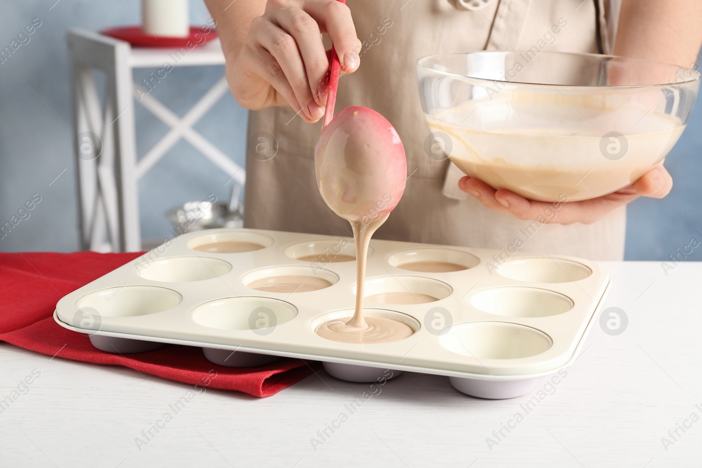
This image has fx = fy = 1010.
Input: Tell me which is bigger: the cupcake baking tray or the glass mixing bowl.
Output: cupcake baking tray
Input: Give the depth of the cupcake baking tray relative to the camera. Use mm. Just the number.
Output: 720
